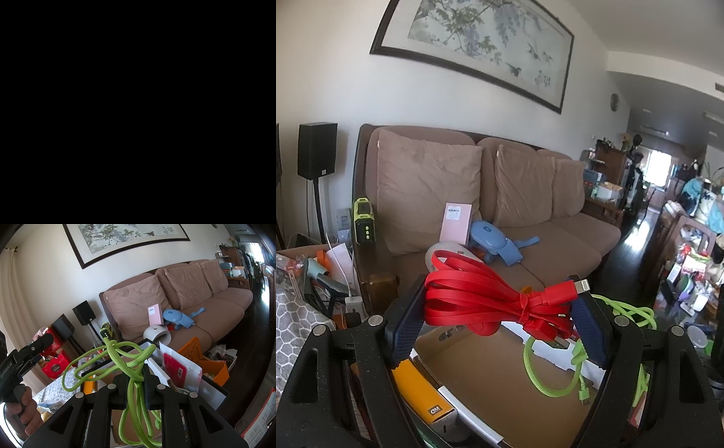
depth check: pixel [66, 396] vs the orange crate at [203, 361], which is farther The orange crate at [203, 361]
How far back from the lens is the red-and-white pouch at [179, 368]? 237 millimeters
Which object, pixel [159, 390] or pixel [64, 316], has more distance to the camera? Pixel [64, 316]
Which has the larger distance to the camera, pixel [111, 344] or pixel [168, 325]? Pixel [168, 325]
